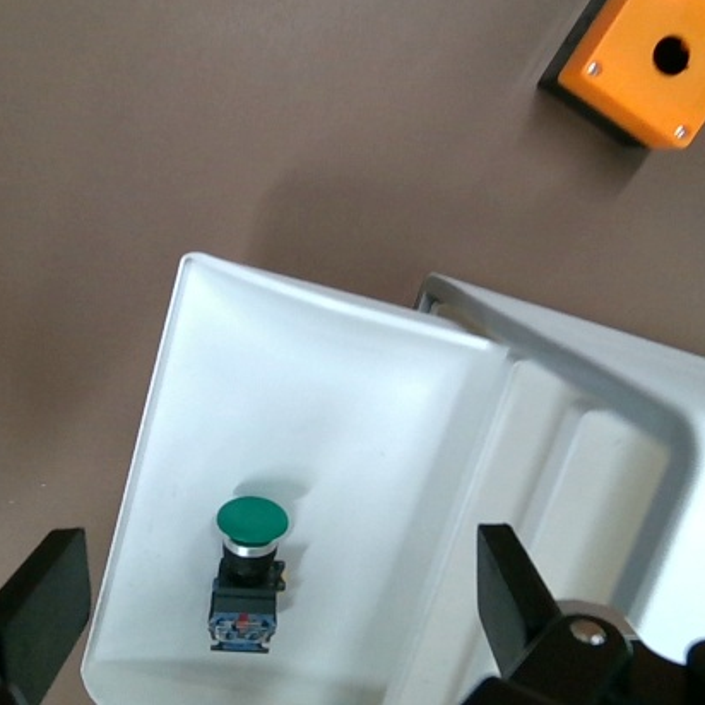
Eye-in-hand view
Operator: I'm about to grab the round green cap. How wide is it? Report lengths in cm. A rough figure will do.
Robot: The round green cap is approximately 4 centimetres in width.
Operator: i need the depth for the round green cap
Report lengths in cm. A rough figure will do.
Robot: Seen from the camera, the round green cap lies at a depth of 35 centimetres.
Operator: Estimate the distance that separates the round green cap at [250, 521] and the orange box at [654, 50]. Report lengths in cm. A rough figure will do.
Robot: As the crow flies, the round green cap at [250, 521] to the orange box at [654, 50] is 34 centimetres.
